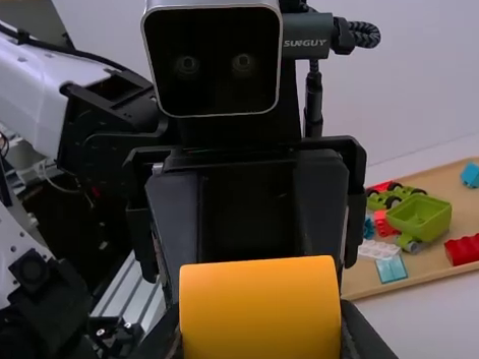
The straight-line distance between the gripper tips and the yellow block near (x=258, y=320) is 0.02 metres.
